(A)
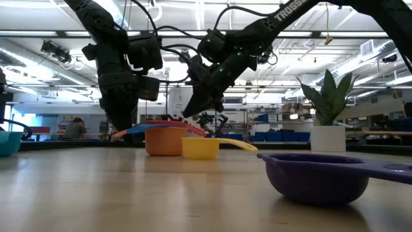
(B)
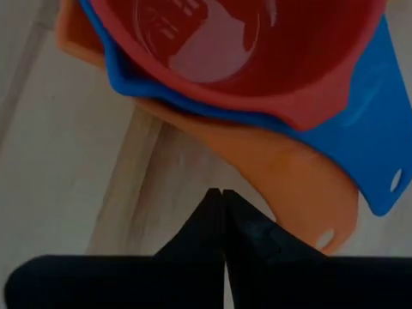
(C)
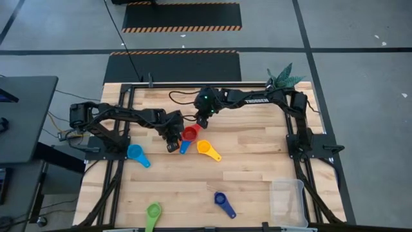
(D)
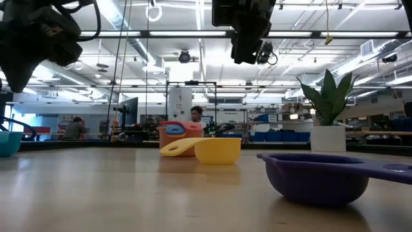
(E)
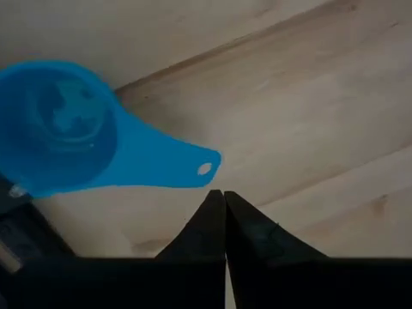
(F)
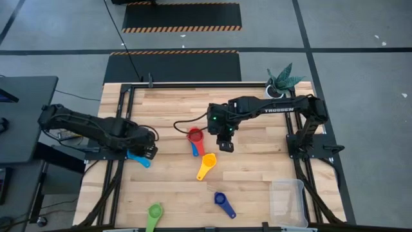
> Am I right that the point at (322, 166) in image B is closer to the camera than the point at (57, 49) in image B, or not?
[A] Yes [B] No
A
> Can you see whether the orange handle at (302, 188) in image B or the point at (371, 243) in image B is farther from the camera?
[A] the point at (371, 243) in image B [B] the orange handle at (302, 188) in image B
A
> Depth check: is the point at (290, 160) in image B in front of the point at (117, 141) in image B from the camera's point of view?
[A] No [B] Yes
B
